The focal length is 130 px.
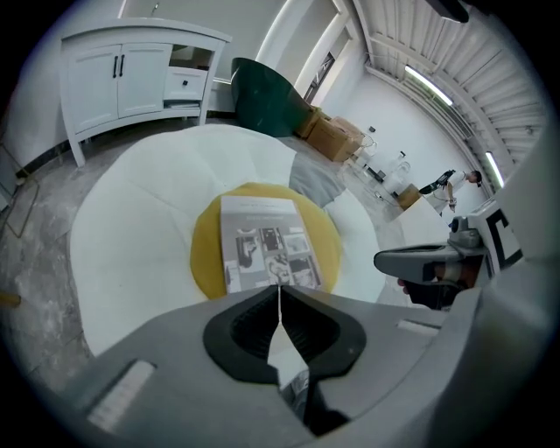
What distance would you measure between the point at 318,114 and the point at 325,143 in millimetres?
450

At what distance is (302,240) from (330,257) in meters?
0.095

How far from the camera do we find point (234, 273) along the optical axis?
0.170m

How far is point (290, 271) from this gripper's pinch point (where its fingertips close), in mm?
96

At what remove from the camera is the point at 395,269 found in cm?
11.9

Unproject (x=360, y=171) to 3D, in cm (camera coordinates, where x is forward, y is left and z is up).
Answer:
(249.4, -172.1, 110.3)

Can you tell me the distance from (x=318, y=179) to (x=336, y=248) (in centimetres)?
31.7

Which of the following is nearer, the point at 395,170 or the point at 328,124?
the point at 328,124

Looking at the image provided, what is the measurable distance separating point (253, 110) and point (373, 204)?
175.3cm

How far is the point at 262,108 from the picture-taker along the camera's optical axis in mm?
983

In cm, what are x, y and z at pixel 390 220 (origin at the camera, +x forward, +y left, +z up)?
(152.1, -151.2, 3.1)

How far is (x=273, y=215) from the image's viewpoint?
0.248 meters

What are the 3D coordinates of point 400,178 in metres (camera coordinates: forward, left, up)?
(2.846, -3.326, 1.259)

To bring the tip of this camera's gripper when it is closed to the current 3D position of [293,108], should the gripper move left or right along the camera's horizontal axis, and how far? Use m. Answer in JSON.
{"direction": "right", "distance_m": 0.128}

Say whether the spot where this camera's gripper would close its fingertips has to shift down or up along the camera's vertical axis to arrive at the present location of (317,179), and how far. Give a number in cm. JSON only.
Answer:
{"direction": "up", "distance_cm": 22.9}

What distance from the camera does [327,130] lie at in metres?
1.643

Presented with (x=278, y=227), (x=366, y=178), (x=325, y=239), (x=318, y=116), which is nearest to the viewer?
(x=278, y=227)

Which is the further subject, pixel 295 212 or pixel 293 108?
pixel 293 108

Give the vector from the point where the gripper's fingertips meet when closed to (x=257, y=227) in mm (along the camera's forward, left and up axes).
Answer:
(111, 47, 45)

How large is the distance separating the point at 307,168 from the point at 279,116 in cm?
102.5

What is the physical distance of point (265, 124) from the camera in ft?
3.773

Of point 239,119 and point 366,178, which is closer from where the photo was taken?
point 239,119

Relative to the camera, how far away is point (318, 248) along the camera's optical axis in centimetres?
28.1

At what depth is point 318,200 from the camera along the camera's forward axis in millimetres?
450

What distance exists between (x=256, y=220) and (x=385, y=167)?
4.609 m

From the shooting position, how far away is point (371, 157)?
2.841 meters

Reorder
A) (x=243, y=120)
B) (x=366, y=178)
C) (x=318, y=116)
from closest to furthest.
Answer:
(x=243, y=120)
(x=318, y=116)
(x=366, y=178)
